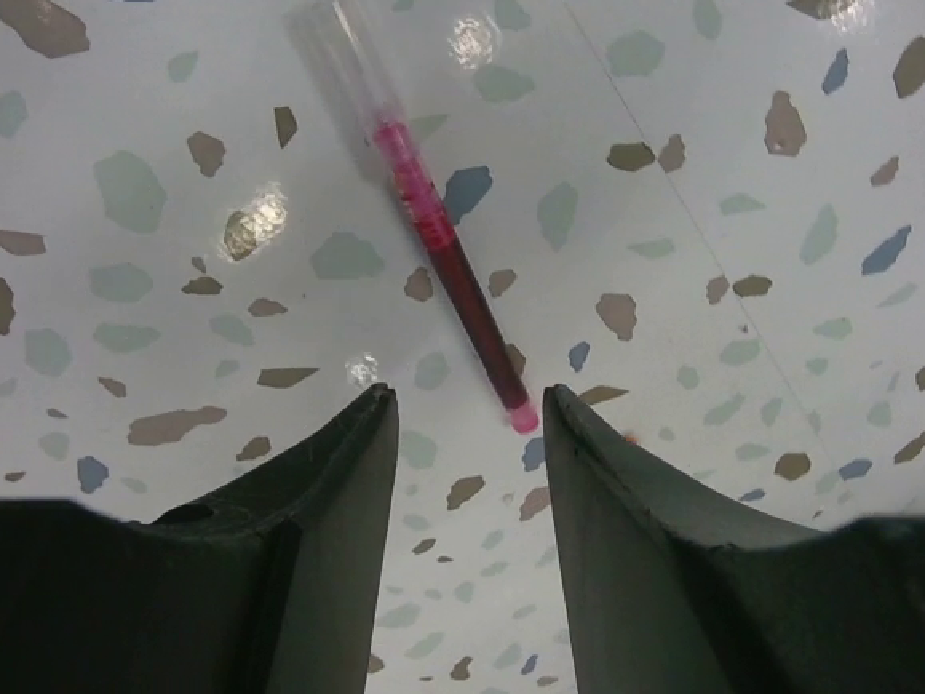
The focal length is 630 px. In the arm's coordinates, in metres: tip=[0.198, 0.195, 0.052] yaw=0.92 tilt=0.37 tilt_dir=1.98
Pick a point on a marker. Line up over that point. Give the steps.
Marker: at (337, 18)
Where the gripper would land: (438, 300)
Offset right in the image ≈ -0.022 m
Offset up in the image ≈ 0.078 m
Image right, in the arm's axes = (cos(yaw), sin(yaw)) = (cos(0.92), sin(0.92)) = (0.606, 0.796)
Image up, in the arm's axes = (-sin(yaw), cos(yaw)) = (-0.796, 0.606)
Move = offset right × image right + offset up × image up = -0.022 × (0.606, 0.796) + 0.078 × (-0.796, 0.606) = (-0.075, 0.030) m
Target = tip + move = (0.198, 0.195) + (-0.075, 0.030) = (0.123, 0.225) m
Distance to move = √((-0.075)² + 0.030²) = 0.081 m
Already lined up (within 0.02 m)? 0.081 ≥ 0.02, so no
